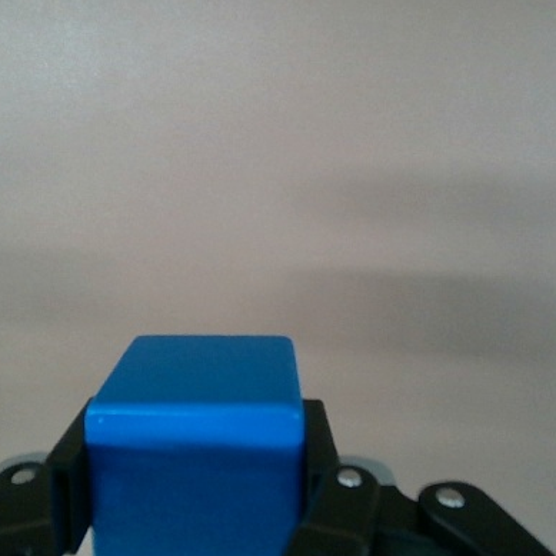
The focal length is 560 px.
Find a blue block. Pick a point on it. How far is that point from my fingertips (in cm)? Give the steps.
Where the fingertips would meet: at (208, 429), depth ~ 16.4 cm
Blue block: at (195, 422), depth ~ 12.5 cm
Ahead = object depth - fingertip depth = 12.5 - 16.4 = -3.9 cm
Right of the fingertips ~ -0.1 cm
Down from the fingertips ~ -1.6 cm
Total distance = sqrt(ahead**2 + right**2 + down**2) = sqrt((-3.9)**2 + (-0.1)**2 + (-1.6)**2) = 4.2 cm
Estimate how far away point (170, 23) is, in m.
0.352
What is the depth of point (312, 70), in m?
0.350
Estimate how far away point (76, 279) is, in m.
0.396
